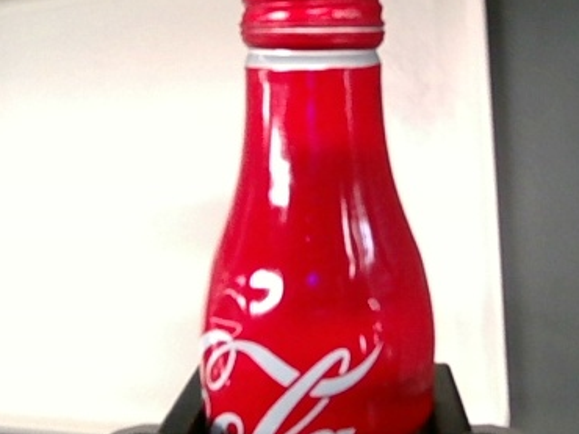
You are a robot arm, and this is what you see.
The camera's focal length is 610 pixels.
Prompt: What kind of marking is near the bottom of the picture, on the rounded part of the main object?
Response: white looping script lettering

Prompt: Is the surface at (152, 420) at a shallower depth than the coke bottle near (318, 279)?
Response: nope

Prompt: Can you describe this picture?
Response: A shiny red bottle with white script on it is seen up close against a bright, whitish surface, with a dark grey area along the right side.

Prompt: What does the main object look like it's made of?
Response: painted metal, probably aluminium

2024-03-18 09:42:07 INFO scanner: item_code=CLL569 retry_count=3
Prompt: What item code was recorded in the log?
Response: CLL569

